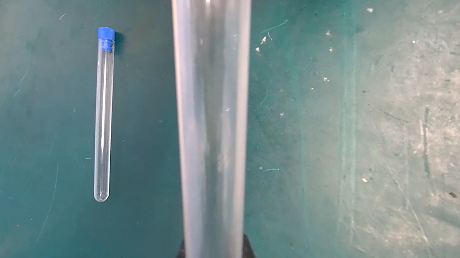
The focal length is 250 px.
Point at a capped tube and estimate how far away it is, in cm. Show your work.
Pixel: (103, 121)
Endpoints: (101, 201), (107, 28)
Size in pixels = √((107 - 101)² + (201 - 28)²) = 173 px
Real size ≈ 16.1 cm
Depth = focal length × real size / size in pixels = 250 × 16.1 / 173 = 23.3 cm
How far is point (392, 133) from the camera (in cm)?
17.5
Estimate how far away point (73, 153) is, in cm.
26.3
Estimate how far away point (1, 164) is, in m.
0.30
